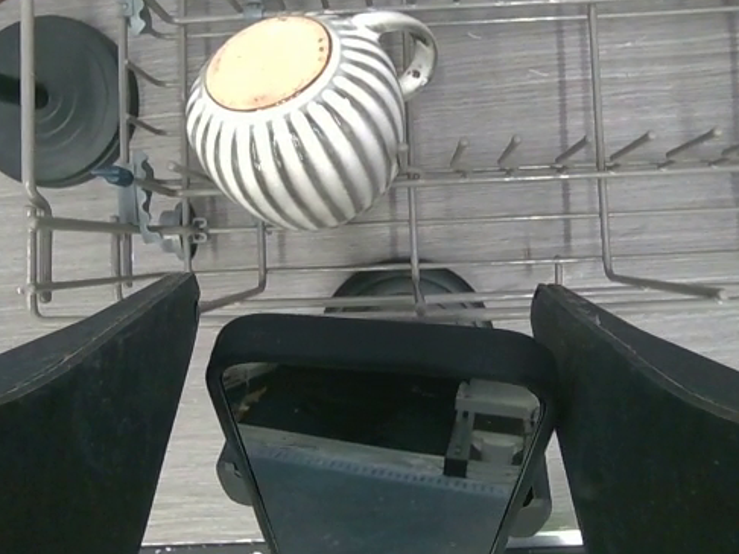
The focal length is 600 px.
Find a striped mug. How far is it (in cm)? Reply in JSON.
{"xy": [295, 120], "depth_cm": 24.1}
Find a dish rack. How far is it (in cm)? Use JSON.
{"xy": [599, 136], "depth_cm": 37.0}
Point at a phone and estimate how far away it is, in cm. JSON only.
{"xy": [379, 486], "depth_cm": 14.2}
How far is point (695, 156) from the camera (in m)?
0.37
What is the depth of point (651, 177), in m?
0.37
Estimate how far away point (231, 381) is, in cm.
12.3
